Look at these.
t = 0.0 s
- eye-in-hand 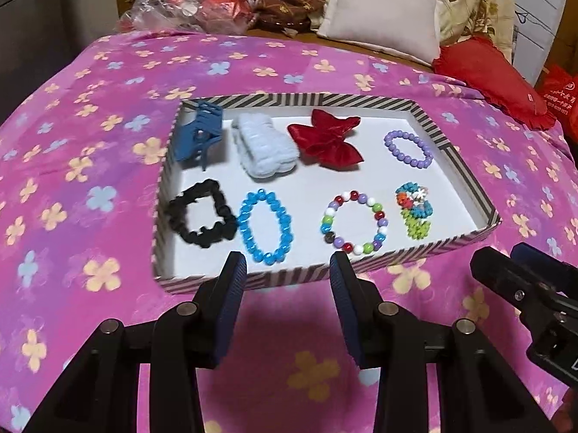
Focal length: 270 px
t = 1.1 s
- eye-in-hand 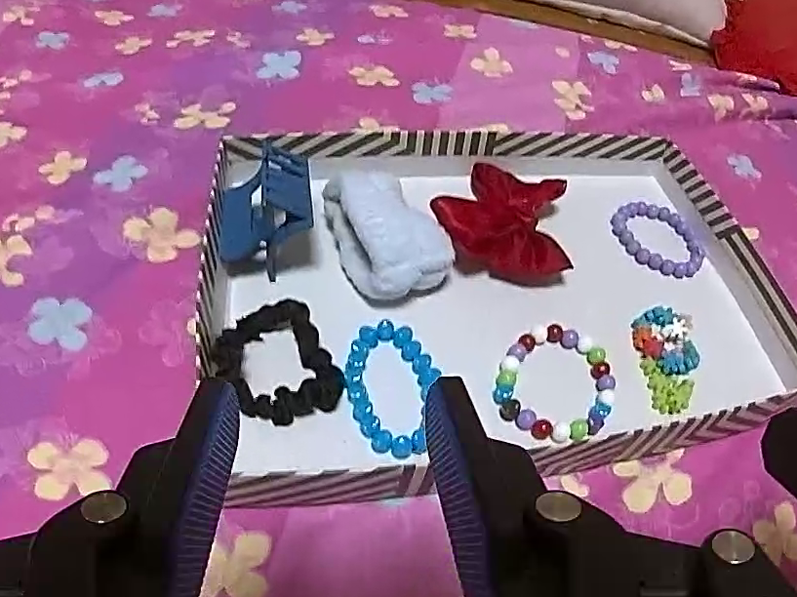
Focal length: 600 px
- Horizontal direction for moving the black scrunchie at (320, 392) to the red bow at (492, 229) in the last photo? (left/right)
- Right.
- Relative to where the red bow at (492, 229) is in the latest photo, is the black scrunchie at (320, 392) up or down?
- Down.
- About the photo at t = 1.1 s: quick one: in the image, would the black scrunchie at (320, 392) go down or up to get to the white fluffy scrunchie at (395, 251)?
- Up.
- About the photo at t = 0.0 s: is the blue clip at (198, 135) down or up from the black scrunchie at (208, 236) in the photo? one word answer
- Up.
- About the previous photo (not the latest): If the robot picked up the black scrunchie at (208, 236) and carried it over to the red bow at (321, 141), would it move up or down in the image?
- Up.
